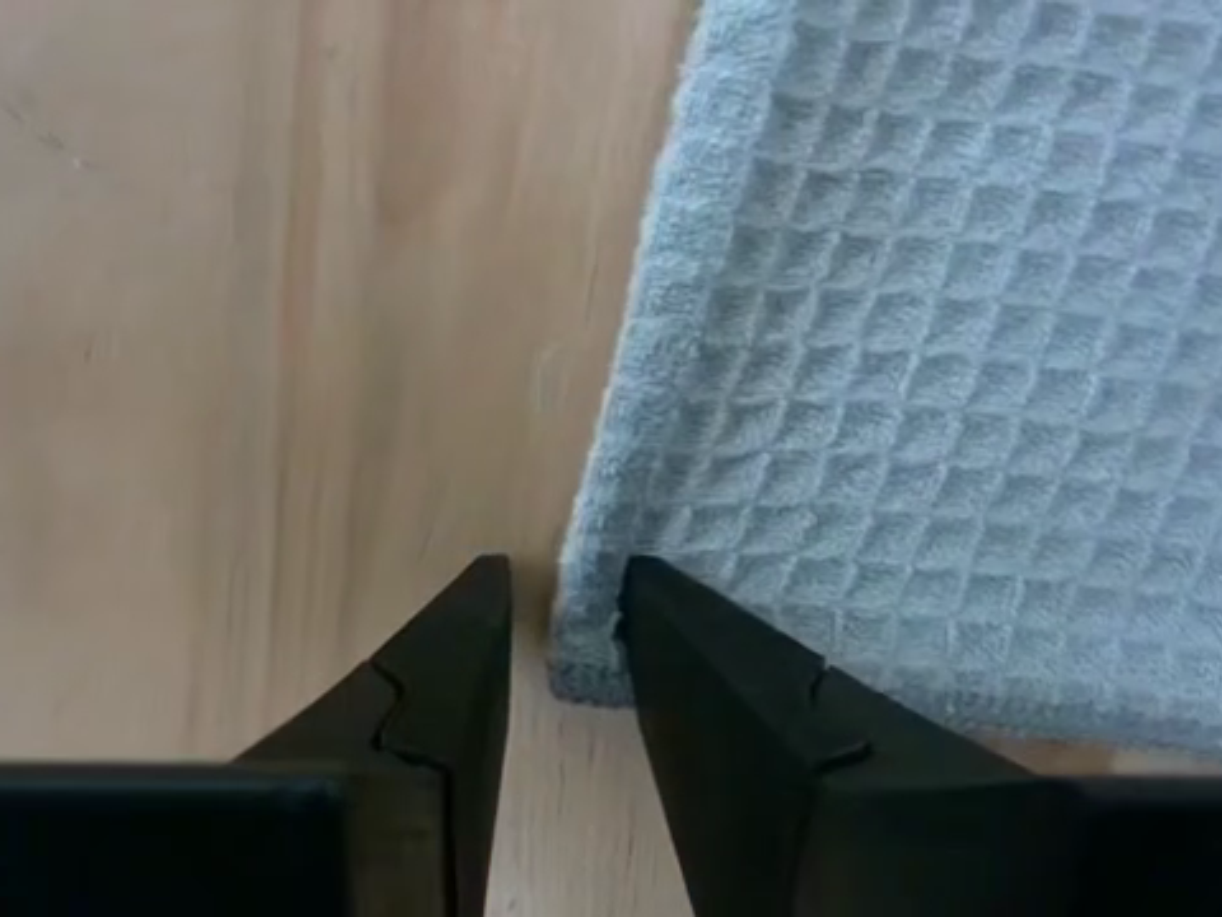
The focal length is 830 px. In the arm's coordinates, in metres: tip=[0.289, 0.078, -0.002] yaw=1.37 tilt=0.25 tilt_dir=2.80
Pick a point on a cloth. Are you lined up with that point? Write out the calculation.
Cloth: pixel (958, 419)
Going straight down, the gripper lands at: (579, 611)
Error right in the image ≈ 0.047 m
Error up in the image ≈ 0.025 m
Image right, in the arm's axes = (cos(yaw), sin(yaw)) = (cos(1.37), sin(1.37)) = (0.199, 0.980)
Image up, in the arm's axes = (-sin(yaw), cos(yaw)) = (-0.980, 0.199)
Move = error right × image right + error up × image up = 0.047 × (0.199, 0.980) + 0.025 × (-0.980, 0.199) = (-0.015, 0.051) m
Goal = tip + move = (0.289, 0.078) + (-0.015, 0.051) = (0.274, 0.129) m
Distance to move = √((-0.015)² + 0.051²) = 0.053 m
Lined up (within 0.02 m)? 0.053 ≥ 0.02, so no
